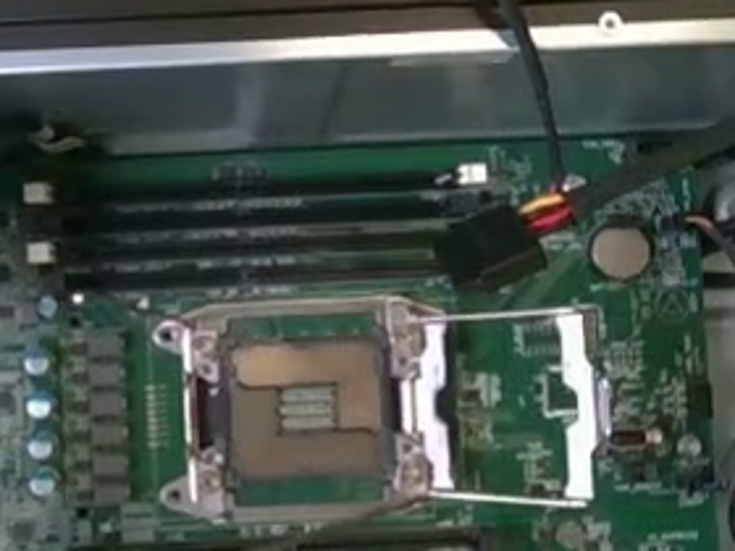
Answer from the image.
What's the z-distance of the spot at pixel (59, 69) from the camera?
Its depth is about 210 mm.
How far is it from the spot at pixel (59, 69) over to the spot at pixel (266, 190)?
Just about 157 mm.
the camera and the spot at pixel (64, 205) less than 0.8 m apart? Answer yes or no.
Yes
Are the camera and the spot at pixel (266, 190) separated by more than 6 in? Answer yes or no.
Yes
